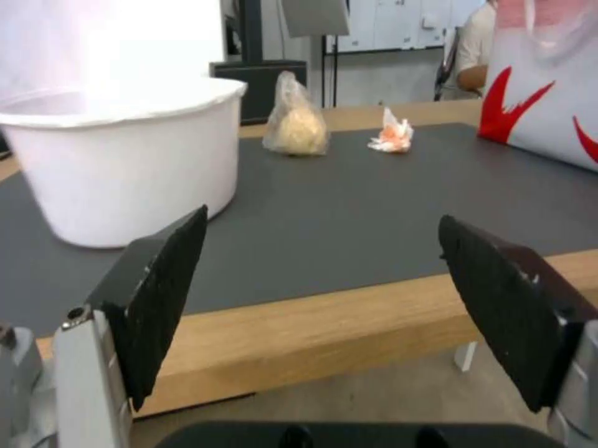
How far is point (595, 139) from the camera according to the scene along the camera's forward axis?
36.2 centimetres

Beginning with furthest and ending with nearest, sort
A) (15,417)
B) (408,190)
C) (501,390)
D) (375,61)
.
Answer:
(375,61) → (501,390) → (408,190) → (15,417)

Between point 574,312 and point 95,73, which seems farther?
point 95,73

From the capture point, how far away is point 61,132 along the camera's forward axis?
205 millimetres

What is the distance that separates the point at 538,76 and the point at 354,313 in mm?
418

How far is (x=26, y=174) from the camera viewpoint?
0.24 m

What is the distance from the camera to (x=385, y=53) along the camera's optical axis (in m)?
3.28

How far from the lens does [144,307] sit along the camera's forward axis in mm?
81

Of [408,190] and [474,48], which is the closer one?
[408,190]

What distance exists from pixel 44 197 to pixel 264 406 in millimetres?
943

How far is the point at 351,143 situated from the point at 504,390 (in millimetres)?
1041

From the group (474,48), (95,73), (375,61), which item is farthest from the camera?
(375,61)

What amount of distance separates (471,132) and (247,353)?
55.0 cm

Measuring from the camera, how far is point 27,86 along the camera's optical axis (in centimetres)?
68.4

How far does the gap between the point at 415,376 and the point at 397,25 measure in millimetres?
2783

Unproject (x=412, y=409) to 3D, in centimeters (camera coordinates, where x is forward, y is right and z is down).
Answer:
(103.6, 39.4, 47.3)

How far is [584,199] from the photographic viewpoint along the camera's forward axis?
12.73 inches

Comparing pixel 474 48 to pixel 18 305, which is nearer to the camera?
pixel 18 305

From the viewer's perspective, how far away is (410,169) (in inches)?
16.03

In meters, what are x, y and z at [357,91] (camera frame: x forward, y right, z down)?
(3.353, 0.662, -1.116)

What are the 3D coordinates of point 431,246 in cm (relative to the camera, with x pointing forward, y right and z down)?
(26.0, 11.4, 1.3)

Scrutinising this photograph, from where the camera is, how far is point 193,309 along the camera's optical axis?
0.20 metres

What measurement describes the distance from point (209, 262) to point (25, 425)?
180mm
